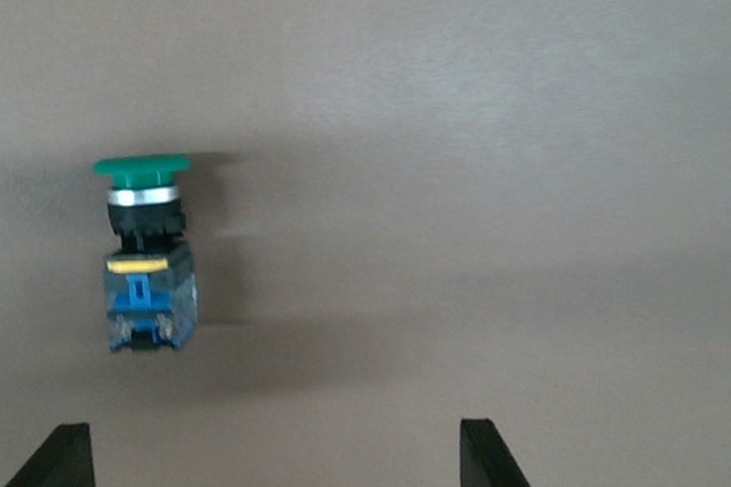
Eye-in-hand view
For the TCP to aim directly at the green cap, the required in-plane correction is 6.0 cm to the left and 6.2 cm up.
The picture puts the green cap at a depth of 24.8 cm.
